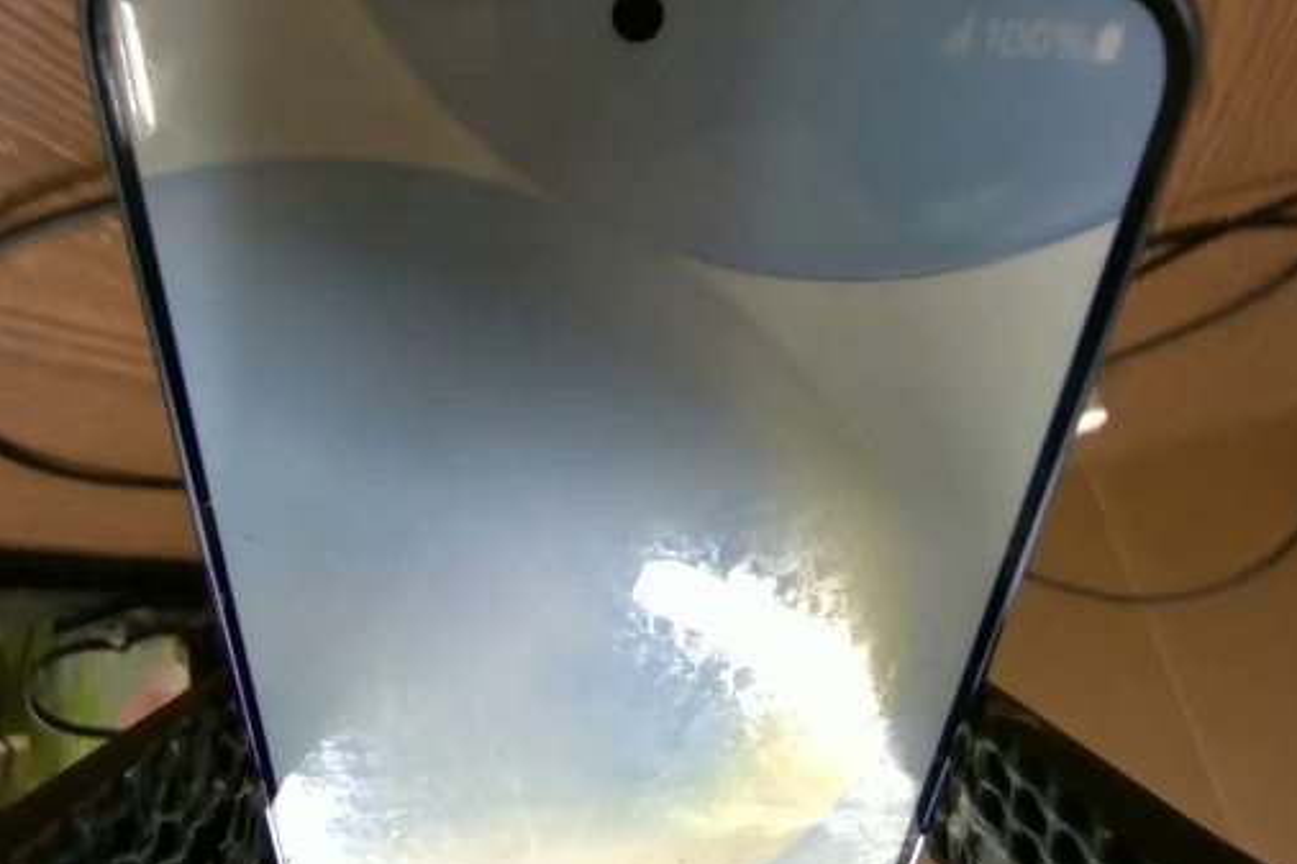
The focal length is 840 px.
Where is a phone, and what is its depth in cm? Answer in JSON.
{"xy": [639, 242], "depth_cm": 6.4}
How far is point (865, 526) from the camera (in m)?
0.074
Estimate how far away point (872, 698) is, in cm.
8.3
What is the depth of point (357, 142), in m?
0.061
